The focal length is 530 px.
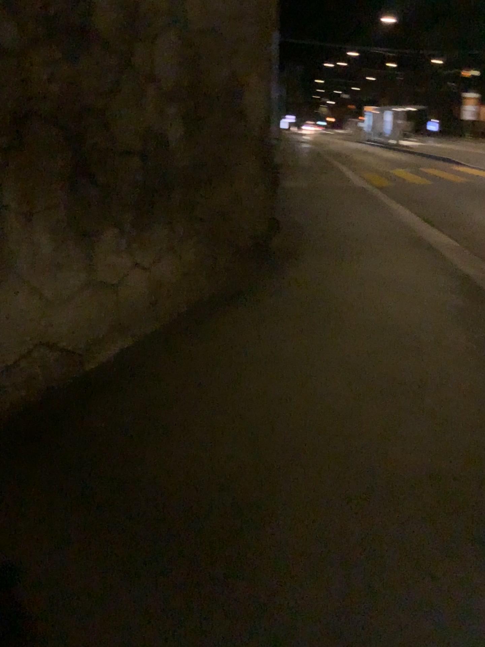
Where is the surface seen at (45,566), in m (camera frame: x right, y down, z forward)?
(-0.66, 0.84, 1.80)

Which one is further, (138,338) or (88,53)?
(138,338)

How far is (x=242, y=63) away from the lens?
4520 mm

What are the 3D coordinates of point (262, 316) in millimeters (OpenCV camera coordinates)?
(167, -4, 4195)

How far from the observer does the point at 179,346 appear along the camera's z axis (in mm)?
3590

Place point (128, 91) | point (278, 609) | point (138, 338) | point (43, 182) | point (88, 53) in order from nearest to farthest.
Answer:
point (278, 609)
point (43, 182)
point (88, 53)
point (128, 91)
point (138, 338)

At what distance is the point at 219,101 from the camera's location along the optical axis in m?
4.34

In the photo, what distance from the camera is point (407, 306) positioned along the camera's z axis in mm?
4500

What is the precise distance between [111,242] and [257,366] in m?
1.17

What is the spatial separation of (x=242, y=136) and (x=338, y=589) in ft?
12.5

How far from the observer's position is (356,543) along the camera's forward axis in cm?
196

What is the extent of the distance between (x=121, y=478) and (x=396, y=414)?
4.77 feet

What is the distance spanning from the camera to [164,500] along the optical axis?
2135 mm

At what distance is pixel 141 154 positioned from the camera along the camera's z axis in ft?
11.1

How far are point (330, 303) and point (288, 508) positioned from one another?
262cm

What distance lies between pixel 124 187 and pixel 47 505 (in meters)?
1.91

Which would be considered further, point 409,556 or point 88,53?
point 88,53

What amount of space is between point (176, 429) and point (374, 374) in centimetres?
131

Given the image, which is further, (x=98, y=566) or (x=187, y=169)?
(x=187, y=169)

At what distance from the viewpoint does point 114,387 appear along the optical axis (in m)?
3.02

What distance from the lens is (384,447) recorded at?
254 cm

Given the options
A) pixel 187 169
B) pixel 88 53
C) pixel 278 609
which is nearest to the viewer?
pixel 278 609

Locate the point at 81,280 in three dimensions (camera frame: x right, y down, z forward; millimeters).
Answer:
(-907, -202, 3020)
